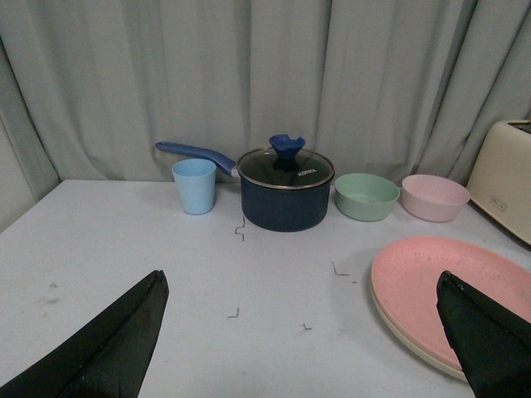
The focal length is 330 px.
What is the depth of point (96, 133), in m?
0.637
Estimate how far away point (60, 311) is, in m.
0.413
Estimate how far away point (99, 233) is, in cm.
55.6
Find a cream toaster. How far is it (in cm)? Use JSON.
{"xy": [499, 186], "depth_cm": 58.5}
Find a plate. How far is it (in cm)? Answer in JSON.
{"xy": [408, 267], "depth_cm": 46.9}
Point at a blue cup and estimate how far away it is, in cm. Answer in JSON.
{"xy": [197, 188], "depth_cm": 57.1}
